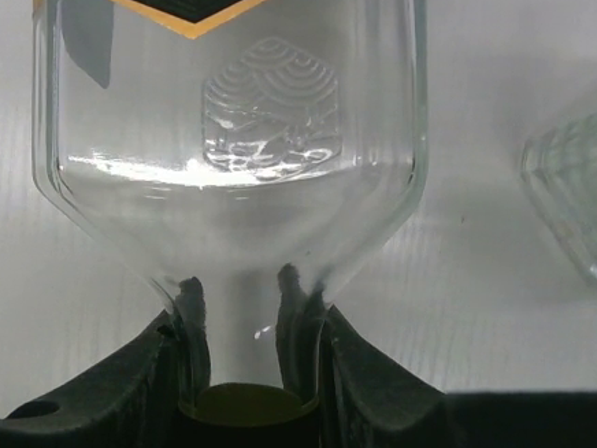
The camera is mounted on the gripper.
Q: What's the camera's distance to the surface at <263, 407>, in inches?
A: ~4.0 in
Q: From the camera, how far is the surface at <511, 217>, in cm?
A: ~17.9 cm
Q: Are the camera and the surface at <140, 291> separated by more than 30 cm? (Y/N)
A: N
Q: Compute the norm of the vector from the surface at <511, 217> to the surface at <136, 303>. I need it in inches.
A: ~5.1 in
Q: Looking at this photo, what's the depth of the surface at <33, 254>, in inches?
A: ~7.1 in
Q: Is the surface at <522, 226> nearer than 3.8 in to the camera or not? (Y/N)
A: N
